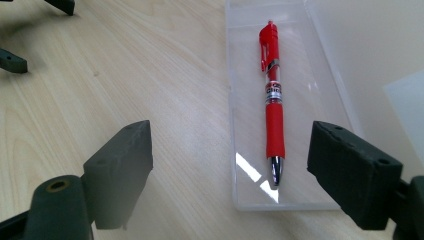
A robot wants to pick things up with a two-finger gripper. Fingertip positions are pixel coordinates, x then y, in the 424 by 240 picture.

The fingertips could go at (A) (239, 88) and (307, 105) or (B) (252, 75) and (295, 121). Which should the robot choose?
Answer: A

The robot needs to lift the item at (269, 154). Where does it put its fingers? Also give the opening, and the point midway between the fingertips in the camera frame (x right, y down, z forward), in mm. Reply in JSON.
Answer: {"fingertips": [[250, 88], [295, 89]], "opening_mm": 34, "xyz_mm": [48, -25, 168]}

